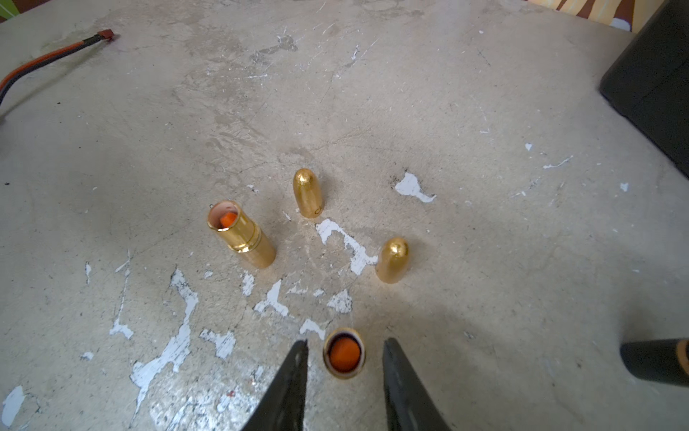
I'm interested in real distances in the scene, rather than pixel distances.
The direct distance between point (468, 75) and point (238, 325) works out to 29.5 centimetres.
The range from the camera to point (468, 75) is 25.0 centimetres.
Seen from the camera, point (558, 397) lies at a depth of 13.1 centimetres.
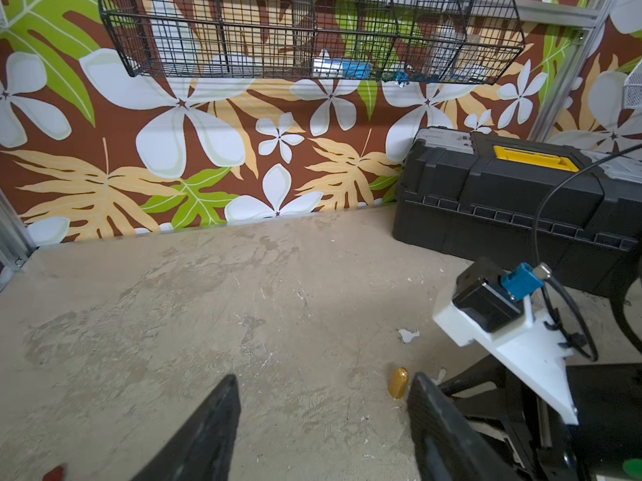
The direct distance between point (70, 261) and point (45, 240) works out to 12.1 centimetres.
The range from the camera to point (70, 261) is 47.3 centimetres.
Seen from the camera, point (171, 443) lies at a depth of 6.6 centimetres.
